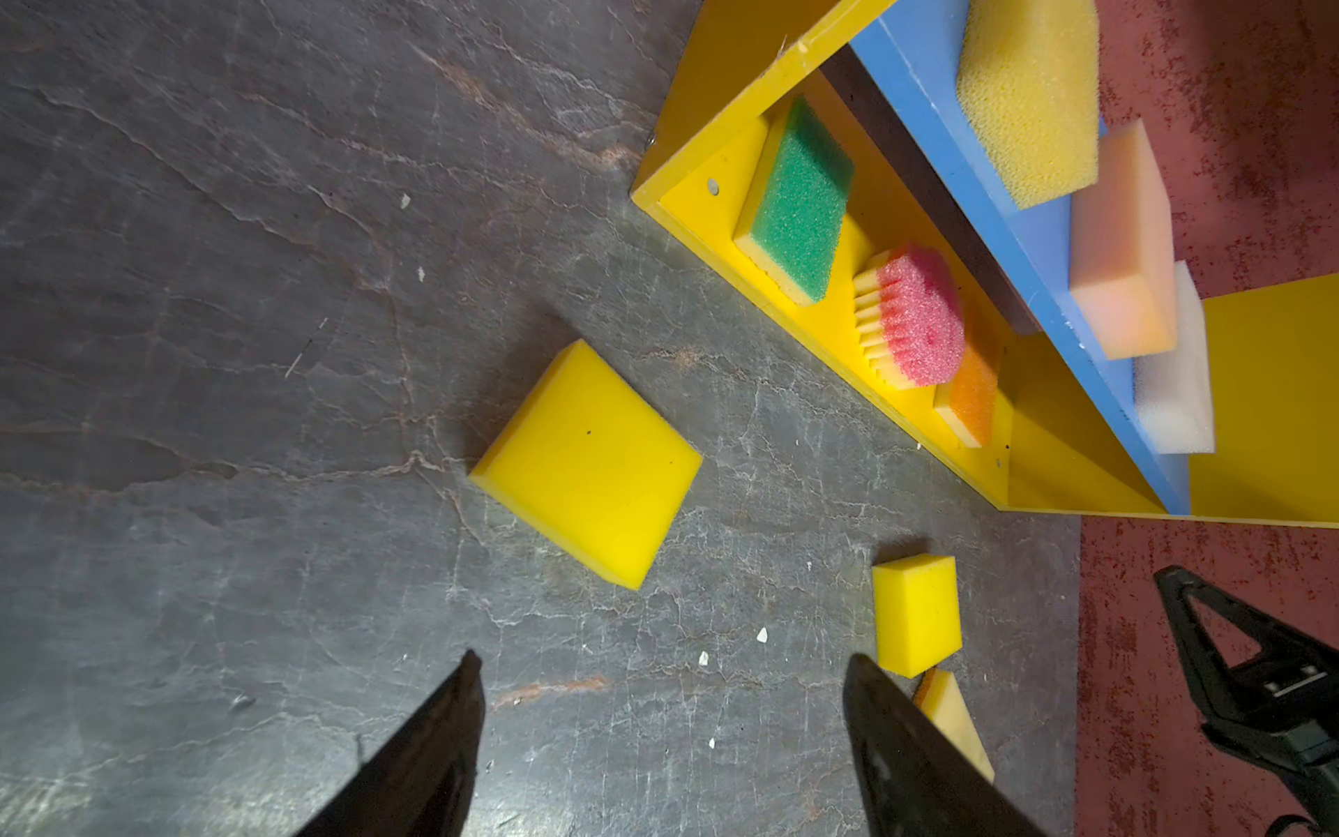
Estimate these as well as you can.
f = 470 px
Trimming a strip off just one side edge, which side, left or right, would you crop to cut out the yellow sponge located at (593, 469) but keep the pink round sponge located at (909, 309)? Left
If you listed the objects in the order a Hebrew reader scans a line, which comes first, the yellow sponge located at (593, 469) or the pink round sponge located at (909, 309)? The pink round sponge
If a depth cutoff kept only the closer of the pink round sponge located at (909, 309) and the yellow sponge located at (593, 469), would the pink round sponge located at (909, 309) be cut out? Yes
